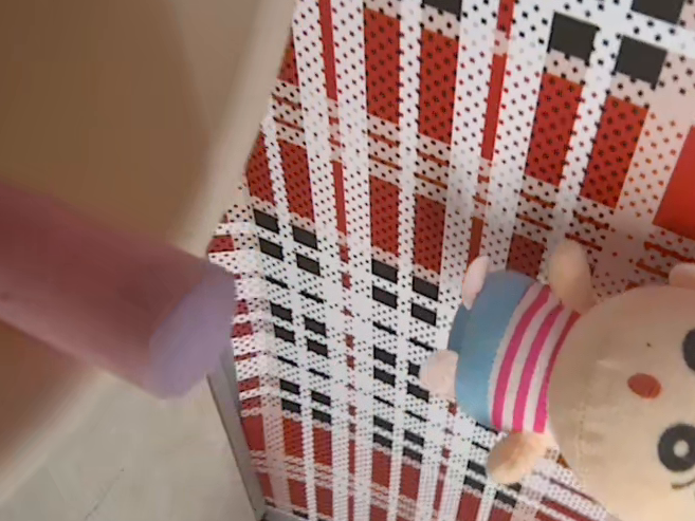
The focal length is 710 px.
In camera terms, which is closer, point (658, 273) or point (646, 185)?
point (646, 185)

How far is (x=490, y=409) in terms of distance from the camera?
0.38 m

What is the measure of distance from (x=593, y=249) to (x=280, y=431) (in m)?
0.48

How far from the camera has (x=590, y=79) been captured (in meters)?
0.34

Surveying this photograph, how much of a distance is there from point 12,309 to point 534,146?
30.1 cm

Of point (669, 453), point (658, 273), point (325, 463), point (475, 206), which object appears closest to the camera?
point (669, 453)

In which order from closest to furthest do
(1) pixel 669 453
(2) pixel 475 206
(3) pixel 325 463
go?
1. (1) pixel 669 453
2. (2) pixel 475 206
3. (3) pixel 325 463

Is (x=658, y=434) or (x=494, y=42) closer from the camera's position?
(x=658, y=434)

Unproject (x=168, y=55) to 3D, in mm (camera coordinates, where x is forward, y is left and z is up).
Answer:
(175, 39, 44)

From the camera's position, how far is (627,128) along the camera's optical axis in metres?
0.34

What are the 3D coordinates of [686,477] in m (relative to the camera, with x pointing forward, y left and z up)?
(0.314, -0.161, -0.097)

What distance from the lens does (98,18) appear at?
179 mm

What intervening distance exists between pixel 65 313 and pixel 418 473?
25.59 inches

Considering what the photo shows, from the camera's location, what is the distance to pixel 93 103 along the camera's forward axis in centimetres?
17.7

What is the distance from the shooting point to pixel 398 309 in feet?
1.84

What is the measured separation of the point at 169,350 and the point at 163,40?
0.08 meters

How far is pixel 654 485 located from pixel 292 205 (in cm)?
31.7

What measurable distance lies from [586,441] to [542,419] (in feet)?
0.12

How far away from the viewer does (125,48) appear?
6.97 inches

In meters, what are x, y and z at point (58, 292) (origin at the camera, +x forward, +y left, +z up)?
(0.136, 0.049, -0.006)

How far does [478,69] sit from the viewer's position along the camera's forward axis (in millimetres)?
370

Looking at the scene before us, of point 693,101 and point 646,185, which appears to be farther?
point 646,185

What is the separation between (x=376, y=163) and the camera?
1.513ft
